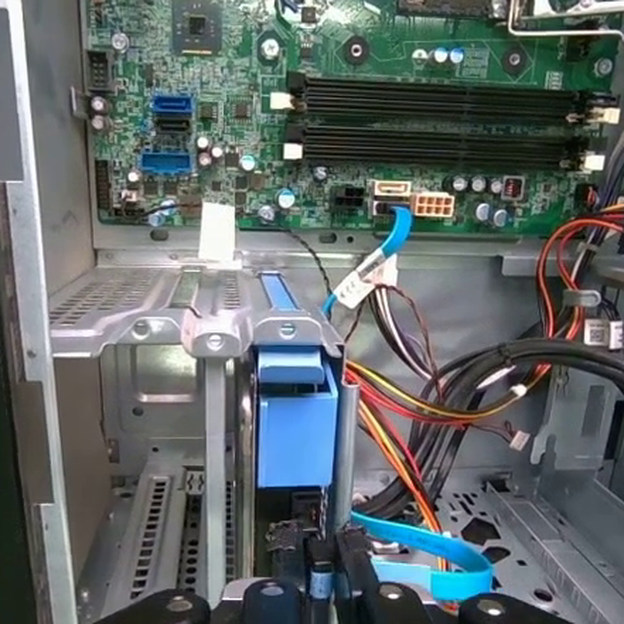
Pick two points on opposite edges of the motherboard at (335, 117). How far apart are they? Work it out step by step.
Real size ≈ 24.3 cm
Endpoints: (88, 117), (616, 117)
Size in pixels = 616 - 88 = 528 px
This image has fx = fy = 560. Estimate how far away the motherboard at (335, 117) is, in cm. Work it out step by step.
Distance = focal length * real size / size in pixels = 560 * 24.3 / 528 = 25.8 cm
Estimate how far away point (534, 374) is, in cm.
27.4
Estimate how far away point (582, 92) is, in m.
0.26
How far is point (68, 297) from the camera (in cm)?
20.2
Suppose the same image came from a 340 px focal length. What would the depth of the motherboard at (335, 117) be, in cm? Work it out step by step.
Distance = focal length * real size / size in pixels = 340 * 24.3 / 528 = 15.6 cm
